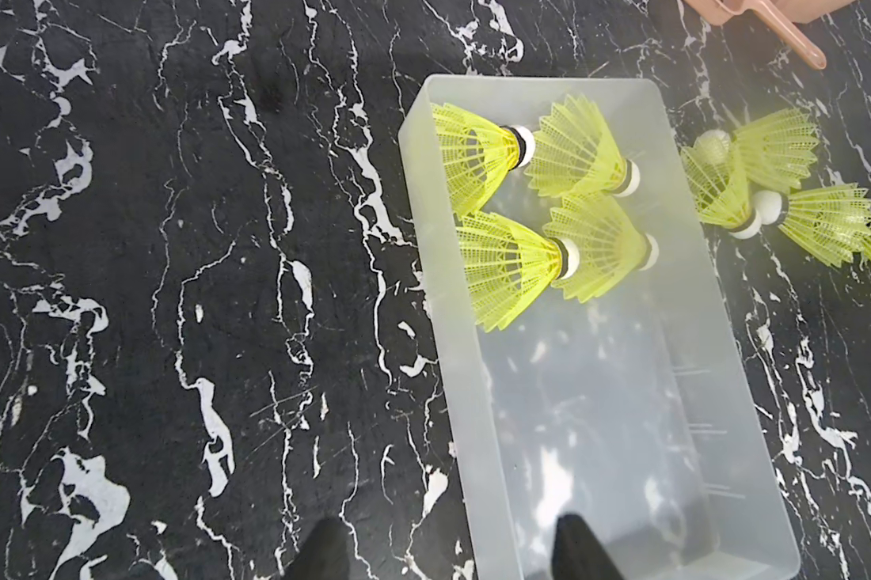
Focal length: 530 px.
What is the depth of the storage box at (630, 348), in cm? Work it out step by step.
Physical size ≈ 18.1 cm
Endpoints: (447, 402), (729, 320)
Size in the image = √((729 - 447)² + (402 - 320)²) = 294 px
Distance = focal length · physical size / size in the image = 530 · 18.1 / 294 = 32.6 cm
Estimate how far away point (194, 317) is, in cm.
26.9
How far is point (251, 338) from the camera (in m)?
0.276
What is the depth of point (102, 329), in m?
0.254
